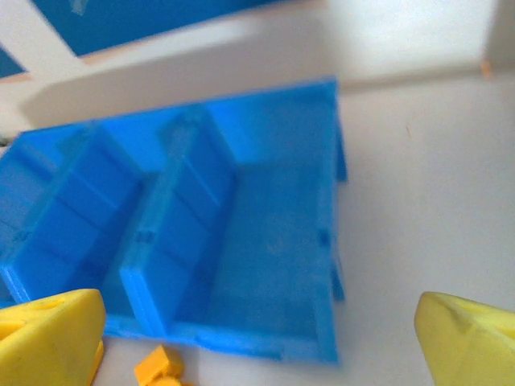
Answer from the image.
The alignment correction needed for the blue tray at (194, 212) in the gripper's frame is 0.065 metres left and 0.087 metres down.
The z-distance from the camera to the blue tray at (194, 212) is 0.315 metres.
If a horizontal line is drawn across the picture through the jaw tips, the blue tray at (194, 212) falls above it.
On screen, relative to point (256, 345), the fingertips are higher.
